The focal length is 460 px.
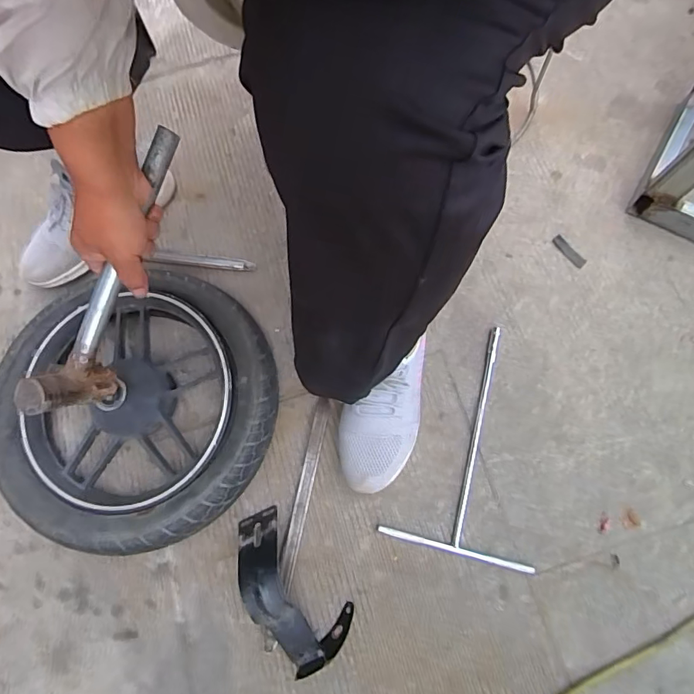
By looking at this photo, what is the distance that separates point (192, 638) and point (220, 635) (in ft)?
0.11

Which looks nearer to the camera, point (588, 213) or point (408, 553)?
point (408, 553)

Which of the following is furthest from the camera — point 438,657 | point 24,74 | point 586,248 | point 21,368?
point 586,248

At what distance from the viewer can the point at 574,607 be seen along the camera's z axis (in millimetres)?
532

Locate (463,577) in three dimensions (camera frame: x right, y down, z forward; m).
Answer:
(0.139, 0.276, 0.547)

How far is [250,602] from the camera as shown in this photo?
1.504 feet

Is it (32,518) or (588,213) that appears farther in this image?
(588,213)

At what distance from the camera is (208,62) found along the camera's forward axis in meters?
0.81

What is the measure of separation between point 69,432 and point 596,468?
0.70 m

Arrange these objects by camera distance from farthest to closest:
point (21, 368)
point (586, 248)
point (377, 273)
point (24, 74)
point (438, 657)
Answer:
point (586, 248) > point (21, 368) > point (438, 657) > point (24, 74) > point (377, 273)

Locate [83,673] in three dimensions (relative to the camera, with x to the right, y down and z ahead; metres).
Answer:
(-0.304, 0.377, 0.528)

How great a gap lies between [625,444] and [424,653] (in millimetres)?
361

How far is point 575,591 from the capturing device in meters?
0.54

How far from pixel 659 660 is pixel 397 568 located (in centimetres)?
30.9

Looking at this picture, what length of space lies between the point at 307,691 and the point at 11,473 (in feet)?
1.41

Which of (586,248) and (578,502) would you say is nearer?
(578,502)

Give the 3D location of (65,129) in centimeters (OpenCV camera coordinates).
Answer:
(-21.0, -16.3, 34.2)

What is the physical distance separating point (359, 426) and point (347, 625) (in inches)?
8.81

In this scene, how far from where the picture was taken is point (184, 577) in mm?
559

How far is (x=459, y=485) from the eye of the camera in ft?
1.90

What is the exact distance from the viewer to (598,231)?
68.8cm

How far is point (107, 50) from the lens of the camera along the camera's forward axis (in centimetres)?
31.6

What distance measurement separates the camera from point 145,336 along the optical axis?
604 millimetres
